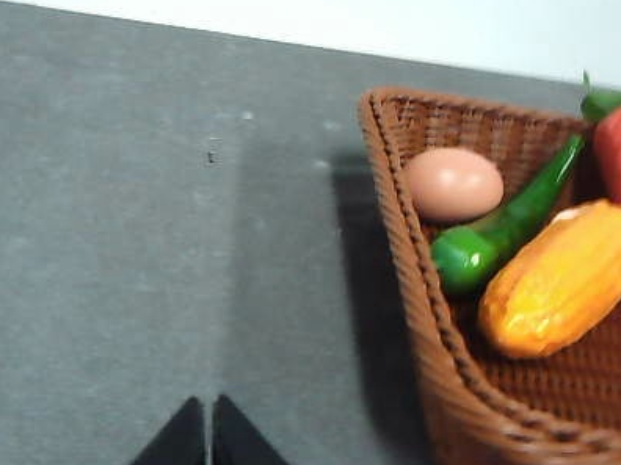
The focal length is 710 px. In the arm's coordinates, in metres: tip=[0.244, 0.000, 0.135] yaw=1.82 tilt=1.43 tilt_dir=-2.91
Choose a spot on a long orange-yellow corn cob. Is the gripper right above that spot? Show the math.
Long orange-yellow corn cob: at (562, 279)
Spot straight below the gripper: below the picture
Offset right in the picture: about 0.161 m
Offset up in the picture: about 0.171 m
Picture right, in the arm's axes = (cos(yaw), sin(yaw)) = (cos(1.82), sin(1.82)) = (-0.247, 0.969)
Picture up, in the arm's axes = (-sin(yaw), cos(yaw)) = (-0.969, -0.247)
Move = offset right * picture right + offset up * picture up = 0.161 * (-0.247, 0.969) + 0.171 * (-0.969, -0.247) = (-0.205, 0.114) m
New position = tip + move = (0.244, 0.000) + (-0.205, 0.114) = (0.039, 0.114) m
Distance to move = sqrt((-0.205)^2 + 0.114^2) = 0.235 m
Lined up (within 0.02 m)? 0.235 >= 0.02, so no
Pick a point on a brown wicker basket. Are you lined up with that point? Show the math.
Brown wicker basket: at (512, 456)
Spot straight below the gripper: below the picture
Offset right in the picture: about 0.099 m
Offset up in the picture: about 0.062 m
Picture right, in the arm's axes = (cos(yaw), sin(yaw)) = (cos(1.82), sin(1.82)) = (-0.247, 0.969)
Picture up, in the arm's axes = (-sin(yaw), cos(yaw)) = (-0.969, -0.247)
Move = offset right * picture right + offset up * picture up = 0.099 * (-0.247, 0.969) + 0.062 * (-0.969, -0.247) = (-0.085, 0.081) m
New position = tip + move = (0.244, 0.000) + (-0.085, 0.081) = (0.159, 0.081) m
Distance to move = sqrt((-0.085)^2 + 0.081^2) = 0.117 m
Lined up (within 0.02 m)? 0.117 >= 0.02, so no
